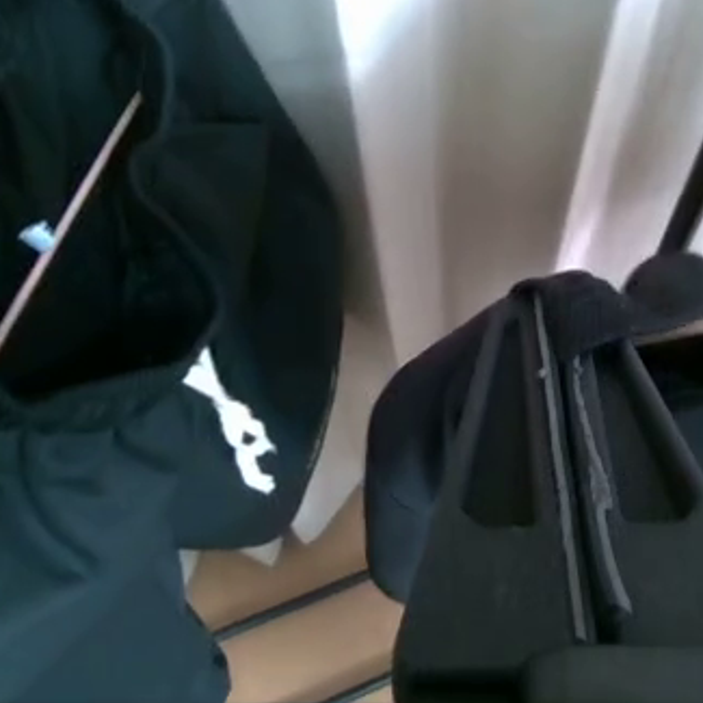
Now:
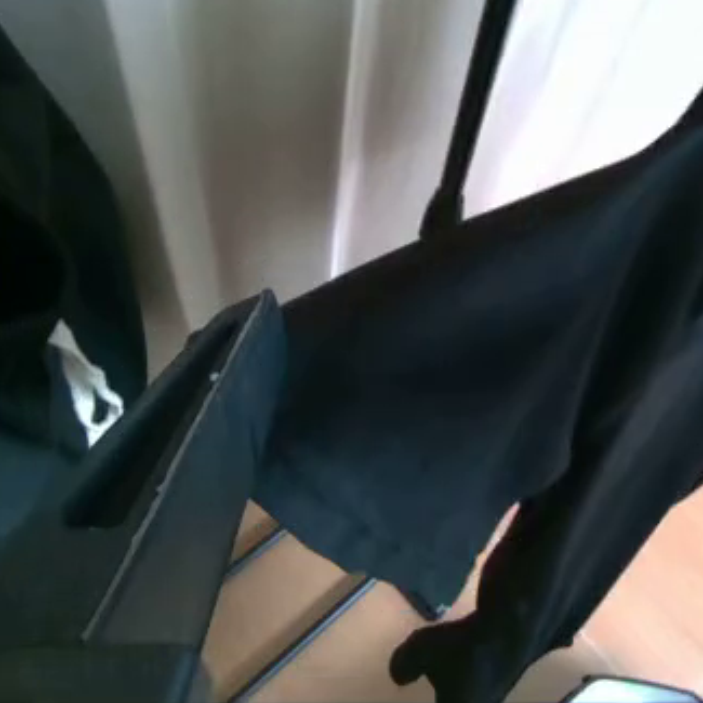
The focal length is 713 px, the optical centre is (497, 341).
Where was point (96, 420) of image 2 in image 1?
[245, 441]
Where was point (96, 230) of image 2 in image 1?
[310, 248]
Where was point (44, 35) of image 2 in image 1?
[294, 69]
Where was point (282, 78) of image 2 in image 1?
[523, 117]
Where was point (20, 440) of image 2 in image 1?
[146, 462]
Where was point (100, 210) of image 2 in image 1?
[320, 229]
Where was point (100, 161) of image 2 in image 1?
[333, 182]
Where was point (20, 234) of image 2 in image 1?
[189, 272]
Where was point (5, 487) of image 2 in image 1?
[120, 506]
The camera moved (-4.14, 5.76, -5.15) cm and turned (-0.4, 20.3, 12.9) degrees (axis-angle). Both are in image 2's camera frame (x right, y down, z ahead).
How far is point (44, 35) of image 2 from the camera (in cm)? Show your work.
Match in image 1: (294, 69)
Lens distortion: small
Corrected for the turn = (294, 69) rotated by (0.4, -20.3, -12.9) degrees = (-99, 101)
Disparity in x = -99 - 44 = -143 px
Pixels from centre = -99 - 497 = -596 px
Depth = (focal length * move right - pixels from centre * move ahead) / disparity = (713 * (-4.14) - (-596) * (-5.15)) / (-143) = (-2951.82 - 3069.4) / (-143) = -6021.22 / (-143) = 42.1 cm
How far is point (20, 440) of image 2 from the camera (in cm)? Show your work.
Match in image 1: (146, 462)
Lens distortion: small
Corrected for the turn = (146, 462) rotated by (0.4, -20.3, -12.9) degrees = (-198, 622)
Disparity in x = -198 - 20 = -218 px
Pixels from centre = -198 - 497 = -695 px
Depth = (focal length * move right - pixels from centre * move ahead) / disparity = (713 * (-4.14) - (-695) * (-5.15)) / (-218) = (-2951.82 - 3579.25) / (-218) = -6531.07 / (-218) = 30.0 cm
